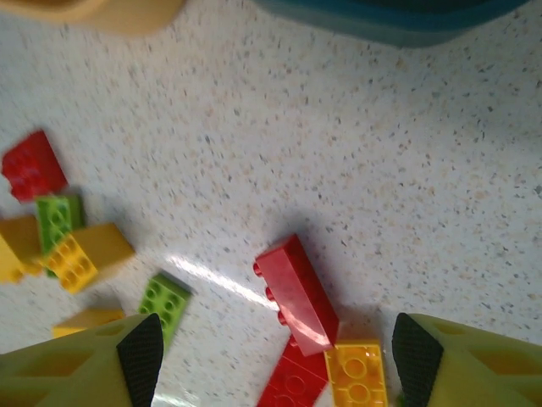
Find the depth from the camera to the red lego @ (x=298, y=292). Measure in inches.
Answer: 7.2 in
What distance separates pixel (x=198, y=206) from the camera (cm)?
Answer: 22.7 cm
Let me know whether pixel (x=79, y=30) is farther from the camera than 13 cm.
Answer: yes
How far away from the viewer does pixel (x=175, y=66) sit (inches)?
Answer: 8.5 in
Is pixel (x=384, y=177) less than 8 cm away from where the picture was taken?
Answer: no
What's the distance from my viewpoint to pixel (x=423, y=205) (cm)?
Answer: 18.7 cm
